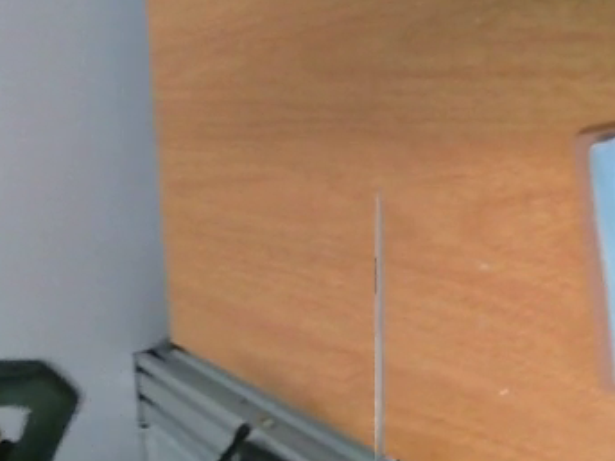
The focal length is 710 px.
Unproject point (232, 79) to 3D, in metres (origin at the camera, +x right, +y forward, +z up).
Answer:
(-0.051, 0.499, 0.103)

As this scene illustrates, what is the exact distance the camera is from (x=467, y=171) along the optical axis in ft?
1.082

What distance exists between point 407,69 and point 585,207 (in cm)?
12.1

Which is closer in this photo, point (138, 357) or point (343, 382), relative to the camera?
point (343, 382)

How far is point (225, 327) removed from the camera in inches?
21.78

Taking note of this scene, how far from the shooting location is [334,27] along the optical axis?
1.310ft

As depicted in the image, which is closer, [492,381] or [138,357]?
[492,381]

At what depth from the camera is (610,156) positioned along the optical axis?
0.852ft

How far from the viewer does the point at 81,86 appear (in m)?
0.650

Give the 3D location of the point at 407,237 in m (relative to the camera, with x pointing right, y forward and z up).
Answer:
(0.053, 0.369, -0.004)

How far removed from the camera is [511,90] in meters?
0.302

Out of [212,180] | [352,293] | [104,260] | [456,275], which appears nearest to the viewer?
[456,275]

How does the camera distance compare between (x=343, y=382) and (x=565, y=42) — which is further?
(x=343, y=382)

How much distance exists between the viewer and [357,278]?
40.8 centimetres

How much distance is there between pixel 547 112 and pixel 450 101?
5.6cm

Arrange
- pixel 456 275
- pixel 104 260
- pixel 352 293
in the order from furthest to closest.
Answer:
pixel 104 260, pixel 352 293, pixel 456 275

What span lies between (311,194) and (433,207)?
10.5cm

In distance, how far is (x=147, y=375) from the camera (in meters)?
0.703

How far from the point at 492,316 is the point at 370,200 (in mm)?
101

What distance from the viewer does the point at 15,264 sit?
639mm

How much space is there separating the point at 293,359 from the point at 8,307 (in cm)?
30.1

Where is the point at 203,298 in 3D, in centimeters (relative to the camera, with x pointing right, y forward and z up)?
(-8.3, 58.0, -5.6)

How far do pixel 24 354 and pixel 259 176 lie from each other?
315 millimetres
